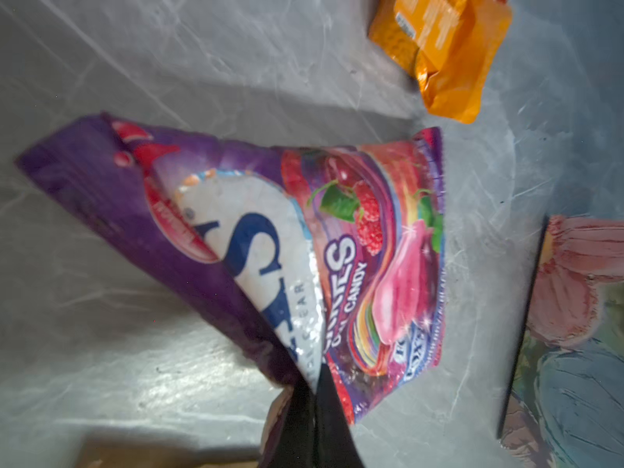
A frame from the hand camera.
From the lens, the red-orange sachet at pixel (444, 52) is about fourteen centimetres away.
From where the picture was taken, the spot at (50, 124) is about nine centimetres away.
Between the spot at (252, 22) and the spot at (468, 348), the one closer to the camera is the spot at (252, 22).
Between the spot at (458, 258) and the spot at (273, 133), the one that lies farther from the camera is the spot at (458, 258).
